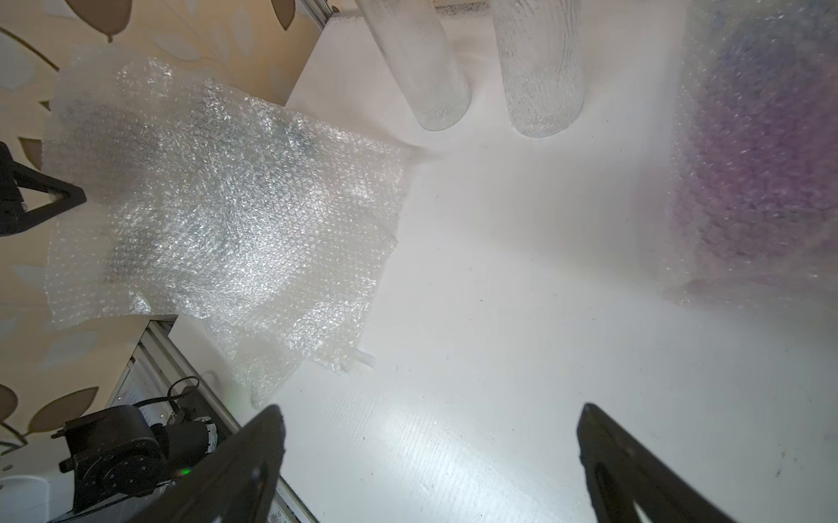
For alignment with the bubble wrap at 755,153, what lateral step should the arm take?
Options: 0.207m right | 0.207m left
0.207m right
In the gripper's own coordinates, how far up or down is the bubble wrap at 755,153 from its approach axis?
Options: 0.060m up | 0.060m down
0.060m up
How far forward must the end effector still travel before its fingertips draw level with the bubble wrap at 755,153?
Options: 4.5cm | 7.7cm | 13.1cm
13.1cm
